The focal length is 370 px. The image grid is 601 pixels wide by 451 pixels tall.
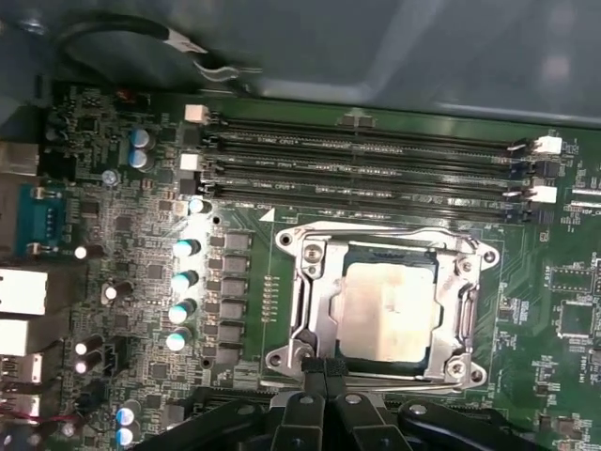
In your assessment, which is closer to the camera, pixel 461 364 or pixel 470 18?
pixel 470 18

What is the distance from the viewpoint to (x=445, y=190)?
0.559 feet

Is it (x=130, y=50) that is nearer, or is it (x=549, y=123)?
(x=130, y=50)

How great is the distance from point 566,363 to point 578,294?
0.03 metres

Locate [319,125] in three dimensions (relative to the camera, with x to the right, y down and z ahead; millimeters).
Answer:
(9, -48, 170)

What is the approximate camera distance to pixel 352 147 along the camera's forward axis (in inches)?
6.68

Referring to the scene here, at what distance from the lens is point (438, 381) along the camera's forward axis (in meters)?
0.17

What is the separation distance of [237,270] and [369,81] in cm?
9.8

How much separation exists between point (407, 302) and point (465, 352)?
0.04 m

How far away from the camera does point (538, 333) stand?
17.5 centimetres

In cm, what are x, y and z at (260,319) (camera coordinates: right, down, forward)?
(-1.9, 4.2, 17.3)

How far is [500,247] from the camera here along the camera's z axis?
0.17m

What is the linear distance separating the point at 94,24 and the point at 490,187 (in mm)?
165

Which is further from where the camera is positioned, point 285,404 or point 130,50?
point 130,50

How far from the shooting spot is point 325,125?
17.0 cm

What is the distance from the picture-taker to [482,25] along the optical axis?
0.10 meters

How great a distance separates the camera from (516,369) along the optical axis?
0.17 meters
